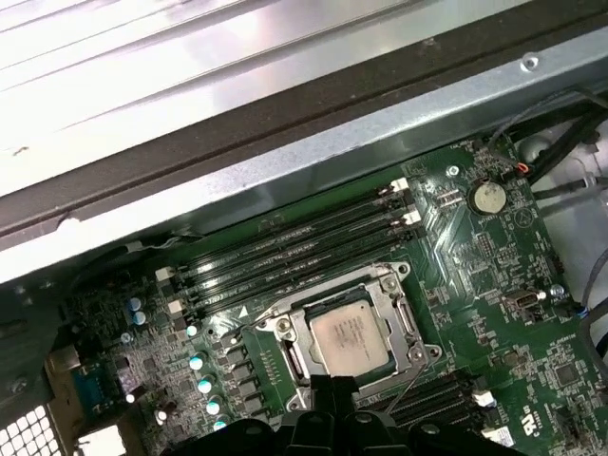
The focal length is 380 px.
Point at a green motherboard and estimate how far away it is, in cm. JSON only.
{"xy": [184, 342], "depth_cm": 23.3}
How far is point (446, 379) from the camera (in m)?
0.231
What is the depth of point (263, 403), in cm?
23.1
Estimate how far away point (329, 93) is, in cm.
8.7
